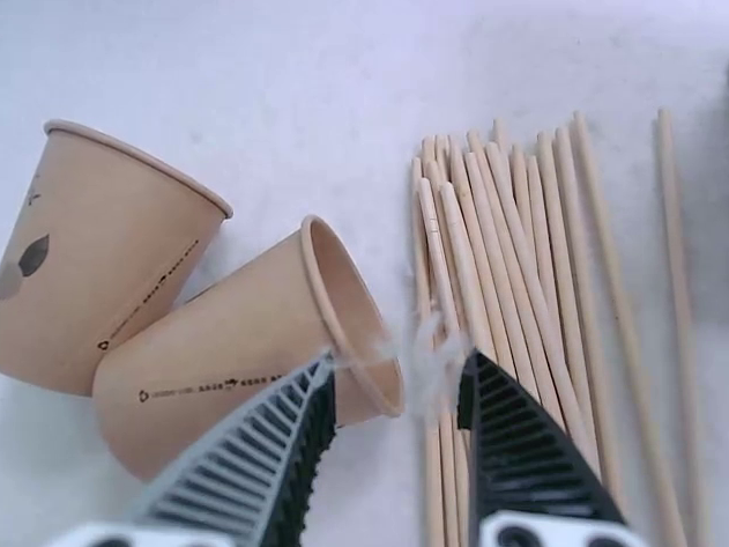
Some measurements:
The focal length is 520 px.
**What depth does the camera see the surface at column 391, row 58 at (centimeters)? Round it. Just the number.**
24

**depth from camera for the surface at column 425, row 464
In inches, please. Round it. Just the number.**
7

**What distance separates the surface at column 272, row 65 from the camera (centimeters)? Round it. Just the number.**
24

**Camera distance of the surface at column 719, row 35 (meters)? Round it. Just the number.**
0.22

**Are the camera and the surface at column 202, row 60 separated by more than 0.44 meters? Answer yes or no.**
no

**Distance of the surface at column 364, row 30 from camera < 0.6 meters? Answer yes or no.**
yes

